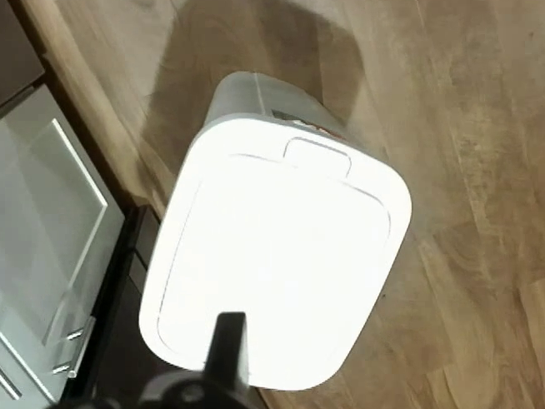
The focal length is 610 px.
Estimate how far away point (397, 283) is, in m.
1.56
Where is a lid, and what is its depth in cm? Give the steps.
Location: (282, 237)
Edge pixels: (162, 226), (379, 291)
Span in the image = sqrt((379 - 162)^2 + (291 - 226)^2) = 227 px
Real span ≈ 31.1 cm
Depth = focal length * real span / span in the image = 610 * 31.1 / 227 = 83.6 cm
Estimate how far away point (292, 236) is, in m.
0.81
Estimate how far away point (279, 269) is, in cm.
83.0
